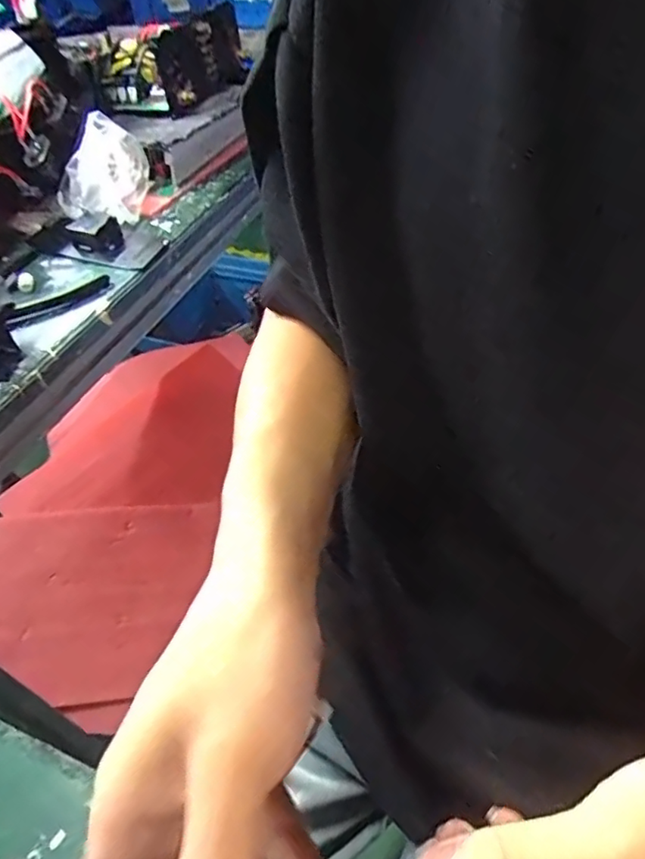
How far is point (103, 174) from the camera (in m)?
0.508
